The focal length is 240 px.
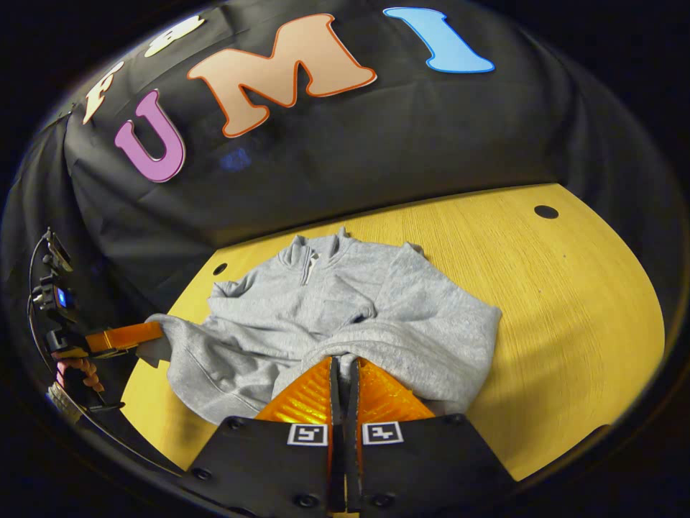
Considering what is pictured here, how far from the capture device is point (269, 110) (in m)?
0.383

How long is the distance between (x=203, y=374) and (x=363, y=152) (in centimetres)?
52.2

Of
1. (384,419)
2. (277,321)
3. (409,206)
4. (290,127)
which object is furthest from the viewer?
(409,206)

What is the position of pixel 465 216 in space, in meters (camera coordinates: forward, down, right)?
(0.430, -0.103, 0.253)

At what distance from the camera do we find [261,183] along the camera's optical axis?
20.39 inches

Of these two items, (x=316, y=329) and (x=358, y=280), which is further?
(x=358, y=280)

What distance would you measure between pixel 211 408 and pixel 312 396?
170 mm

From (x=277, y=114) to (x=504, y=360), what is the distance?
61.9 cm

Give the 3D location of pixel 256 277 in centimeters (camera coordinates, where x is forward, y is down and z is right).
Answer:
(46.9, 4.4, -19.0)

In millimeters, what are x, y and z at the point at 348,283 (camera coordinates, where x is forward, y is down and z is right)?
(363, 45, 6)

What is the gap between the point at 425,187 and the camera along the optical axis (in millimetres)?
492

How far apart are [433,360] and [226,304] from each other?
374mm

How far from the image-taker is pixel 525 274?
0.262 meters

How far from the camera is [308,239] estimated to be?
549 mm

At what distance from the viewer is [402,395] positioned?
0.091 m

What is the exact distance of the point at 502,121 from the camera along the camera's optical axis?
12.98 inches

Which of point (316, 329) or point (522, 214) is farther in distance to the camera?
point (522, 214)

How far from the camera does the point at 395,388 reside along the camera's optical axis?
0.323 ft

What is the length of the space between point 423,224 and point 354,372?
1.327ft

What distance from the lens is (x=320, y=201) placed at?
547 millimetres

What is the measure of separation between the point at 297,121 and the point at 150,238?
2.070 ft

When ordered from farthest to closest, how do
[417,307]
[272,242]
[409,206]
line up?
[272,242] > [409,206] > [417,307]
